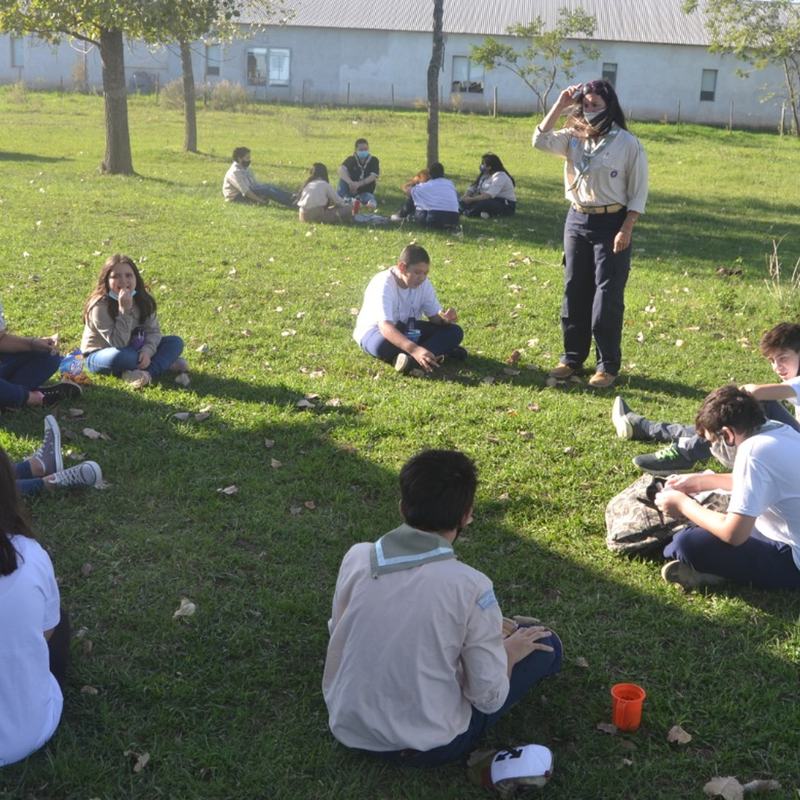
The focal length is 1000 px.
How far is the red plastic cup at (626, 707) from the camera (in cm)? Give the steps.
Edges: (628, 683), (628, 731)
Real size ≈ 19.0 cm
Size in the image = 731 - 683 = 48 px
Distance = focal length * real size / size in the image = 1000 * 19.0 / 48 = 395.8 cm
